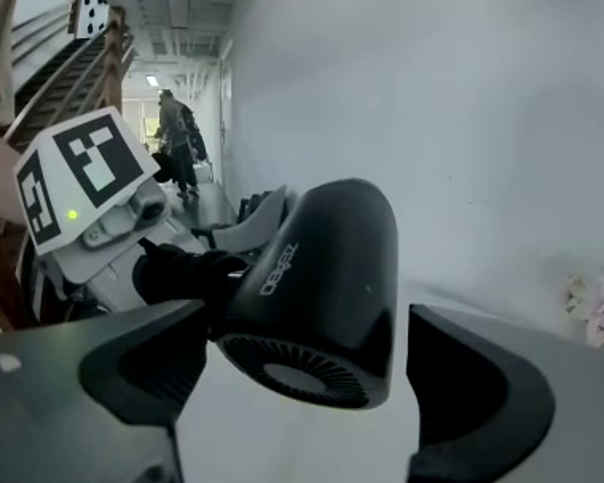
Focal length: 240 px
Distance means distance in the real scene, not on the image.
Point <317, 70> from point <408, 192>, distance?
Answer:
Close to 24.0 inches.
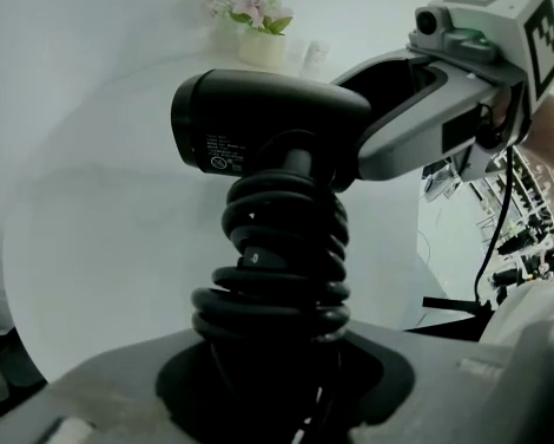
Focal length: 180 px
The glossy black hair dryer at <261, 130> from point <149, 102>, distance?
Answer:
Close to 8.4 inches.
